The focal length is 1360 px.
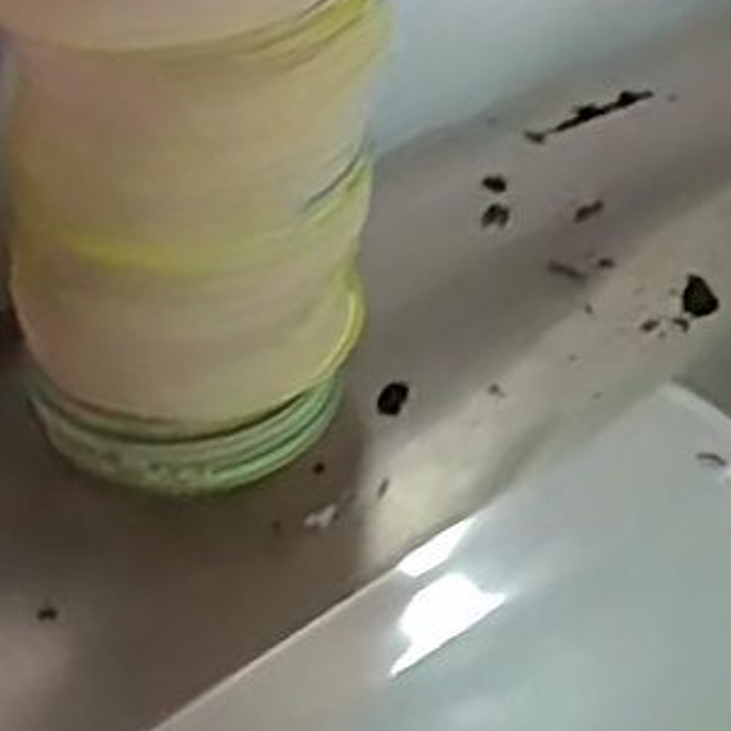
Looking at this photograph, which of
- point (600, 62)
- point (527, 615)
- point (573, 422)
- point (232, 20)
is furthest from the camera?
point (600, 62)

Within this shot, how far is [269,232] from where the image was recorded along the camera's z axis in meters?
0.495

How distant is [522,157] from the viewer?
30.30 inches

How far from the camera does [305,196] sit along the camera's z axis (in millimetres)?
498

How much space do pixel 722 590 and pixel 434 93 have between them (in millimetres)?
379

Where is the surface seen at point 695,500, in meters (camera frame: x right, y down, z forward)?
(0.130, 0.053, 0.565)

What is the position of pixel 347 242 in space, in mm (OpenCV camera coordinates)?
(-7, -48, 531)

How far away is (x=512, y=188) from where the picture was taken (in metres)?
0.778

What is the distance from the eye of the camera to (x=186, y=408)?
1.785 feet

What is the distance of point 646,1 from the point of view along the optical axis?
0.898 metres

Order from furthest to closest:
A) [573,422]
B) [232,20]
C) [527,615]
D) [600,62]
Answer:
[600,62] → [573,422] → [527,615] → [232,20]

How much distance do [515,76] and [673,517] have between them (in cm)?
38.7

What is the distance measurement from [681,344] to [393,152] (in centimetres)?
24.5

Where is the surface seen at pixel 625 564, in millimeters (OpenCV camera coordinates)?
(99, 76, 551)

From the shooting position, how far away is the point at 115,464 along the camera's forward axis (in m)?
0.578

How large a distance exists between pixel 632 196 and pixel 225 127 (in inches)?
17.73

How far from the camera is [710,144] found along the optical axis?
2.776 ft

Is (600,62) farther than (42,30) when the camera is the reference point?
Yes

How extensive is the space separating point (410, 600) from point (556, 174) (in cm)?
32.8

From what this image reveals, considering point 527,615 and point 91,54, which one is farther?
point 527,615

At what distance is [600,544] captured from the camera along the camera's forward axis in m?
0.555

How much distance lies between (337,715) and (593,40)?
0.520 metres
